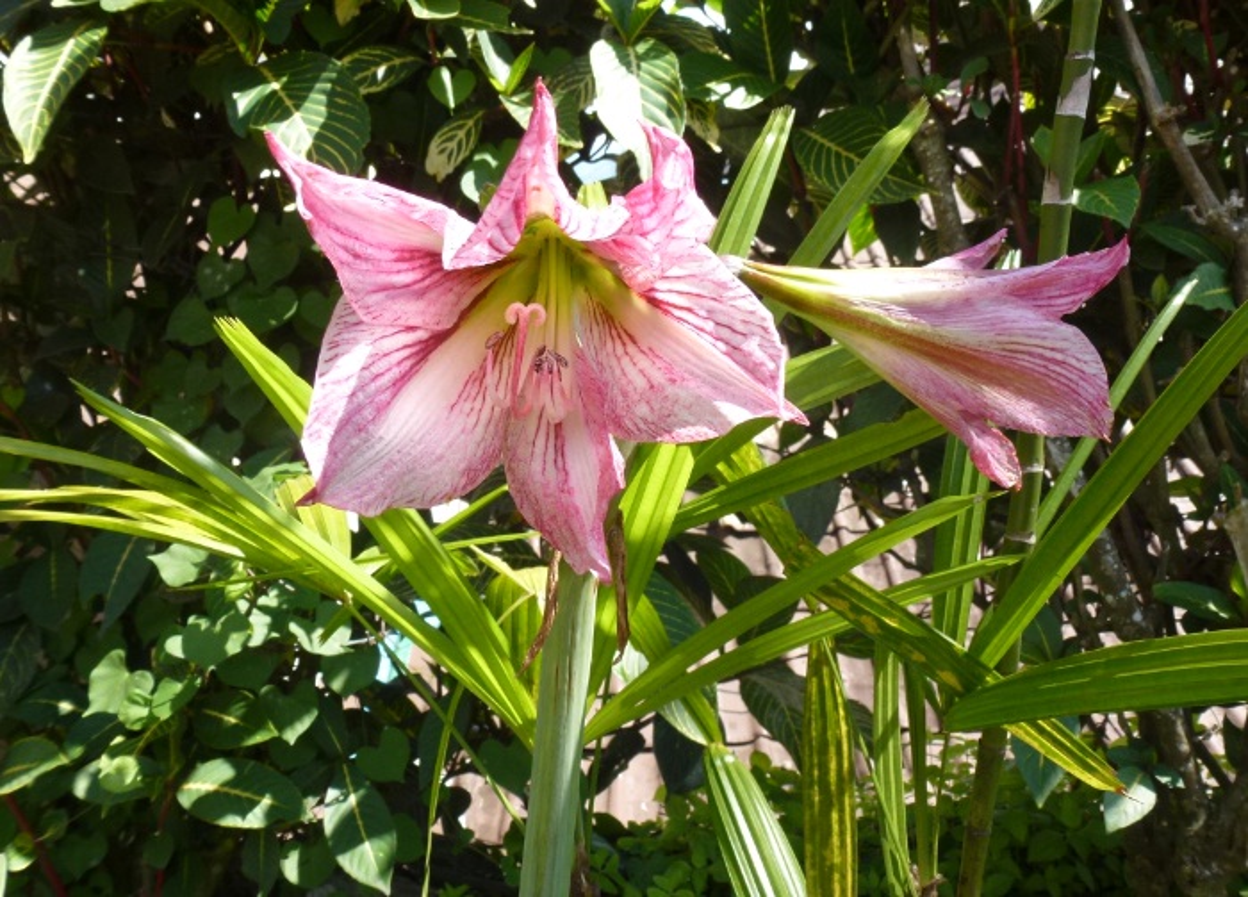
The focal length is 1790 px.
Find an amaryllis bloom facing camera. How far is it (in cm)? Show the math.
Pixel: (526, 339)
Edge pixels: (323, 353), (769, 321)
Span in pixels = √((769 − 323)² + (353 − 321)²) = 447 px
Real span ≈ 12.5 cm
Depth = focal length × real span / span in pixels = 1790 × 12.5 / 447 = 50.1 cm
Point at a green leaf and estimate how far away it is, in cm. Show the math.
Pixel: (812, 468)
Edge pixels: (673, 525), (933, 421)
Span in pixels = √((933 − 673)² + (525 − 421)²) = 280 px
Real span ≈ 9.5 cm
Depth = focal length × real span / span in pixels = 1790 × 9.5 / 280 = 60.7 cm
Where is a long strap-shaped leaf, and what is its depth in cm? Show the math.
Pixel: (318, 557)
Edge pixels: (82, 389), (532, 717)
Span in pixels = √((532 − 82)² + (717 − 389)²) = 557 px
Real span ≈ 18.8 cm
Depth = focal length × real span / span in pixels = 1790 × 18.8 / 557 = 60.4 cm
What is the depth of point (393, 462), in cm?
49.4
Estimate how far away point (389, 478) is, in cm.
49.3
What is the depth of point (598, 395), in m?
0.508
